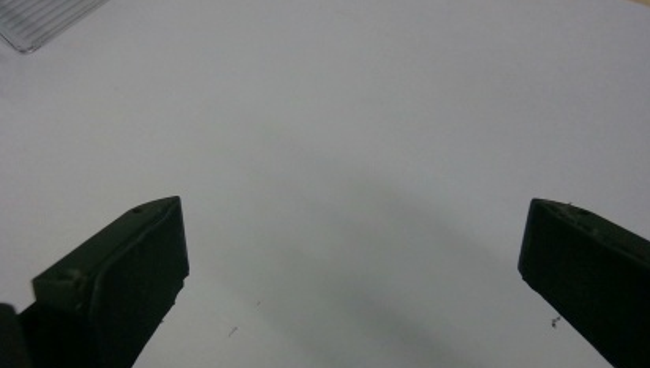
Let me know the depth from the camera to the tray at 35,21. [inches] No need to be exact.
12 in
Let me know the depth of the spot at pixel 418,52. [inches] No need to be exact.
11 in
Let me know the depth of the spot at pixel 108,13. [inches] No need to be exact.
12 in
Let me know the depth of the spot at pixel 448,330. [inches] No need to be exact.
7 in
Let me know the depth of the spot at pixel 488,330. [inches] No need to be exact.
7 in
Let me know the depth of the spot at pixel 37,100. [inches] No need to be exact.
10 in
